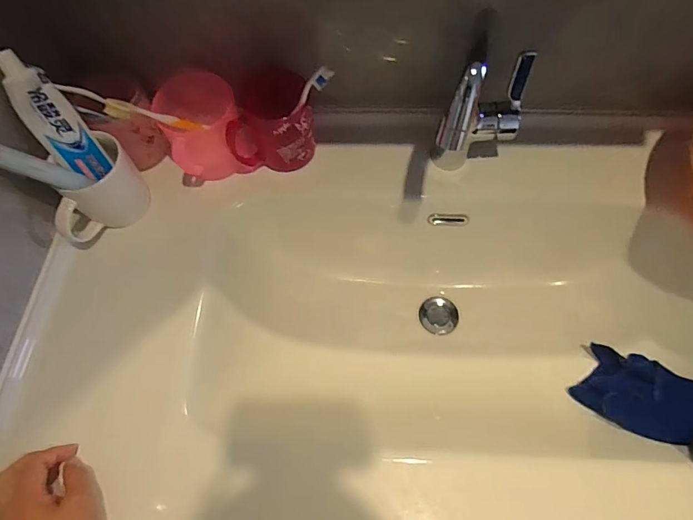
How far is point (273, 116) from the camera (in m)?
0.512
